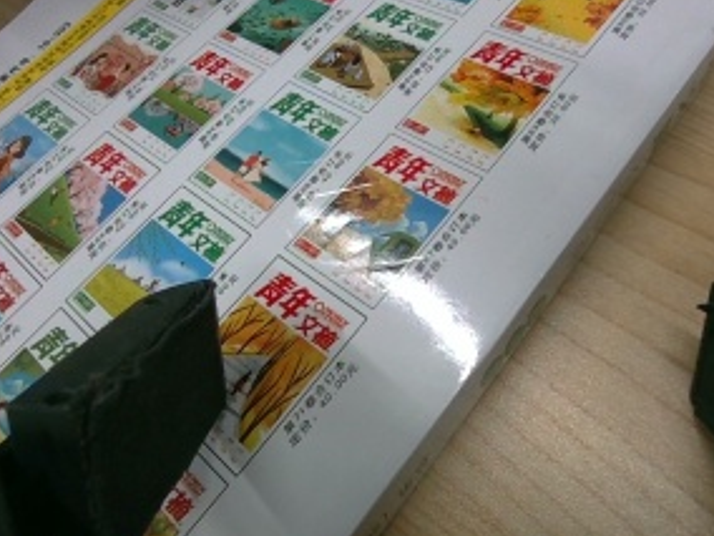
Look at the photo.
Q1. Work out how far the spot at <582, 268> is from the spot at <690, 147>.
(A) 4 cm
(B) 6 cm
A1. A

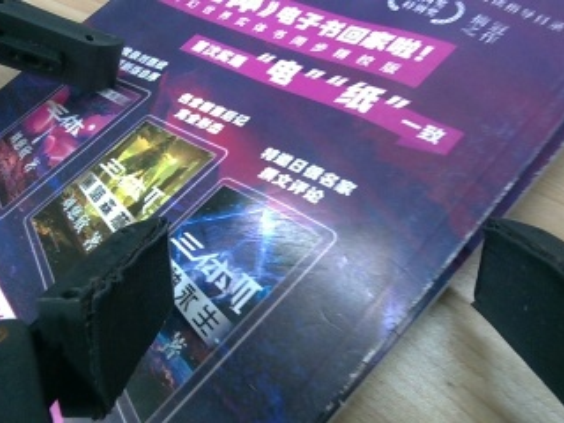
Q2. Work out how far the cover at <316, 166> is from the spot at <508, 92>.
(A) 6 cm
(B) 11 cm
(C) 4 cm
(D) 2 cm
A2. A

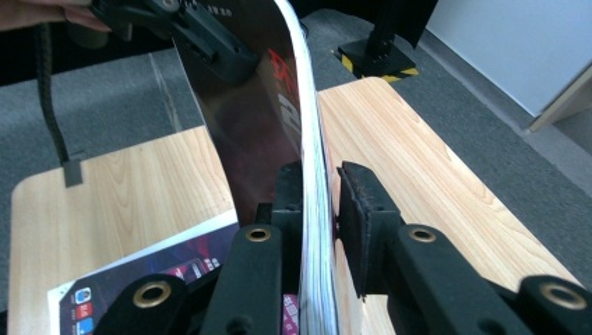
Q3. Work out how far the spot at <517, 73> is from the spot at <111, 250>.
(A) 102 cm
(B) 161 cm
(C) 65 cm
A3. B

